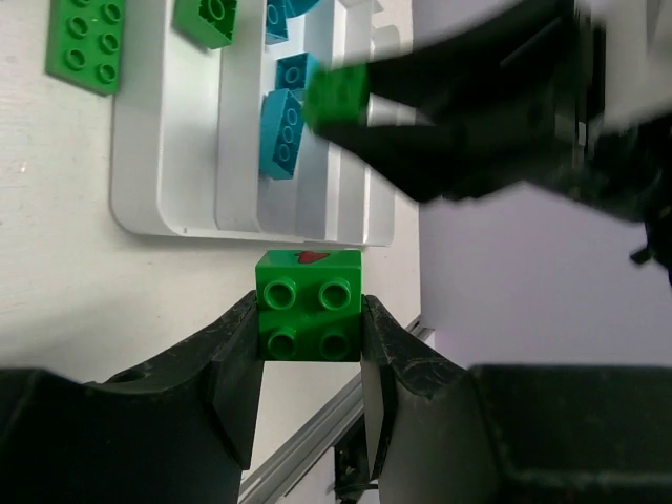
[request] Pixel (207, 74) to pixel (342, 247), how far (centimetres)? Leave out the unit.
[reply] 23.6
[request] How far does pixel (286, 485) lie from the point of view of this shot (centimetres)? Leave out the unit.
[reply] 38.9
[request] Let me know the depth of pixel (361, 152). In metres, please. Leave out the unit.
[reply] 0.215
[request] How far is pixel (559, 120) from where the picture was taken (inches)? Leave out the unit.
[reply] 6.7
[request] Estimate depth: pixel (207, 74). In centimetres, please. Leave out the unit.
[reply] 28.2
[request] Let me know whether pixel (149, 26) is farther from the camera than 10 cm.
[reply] yes
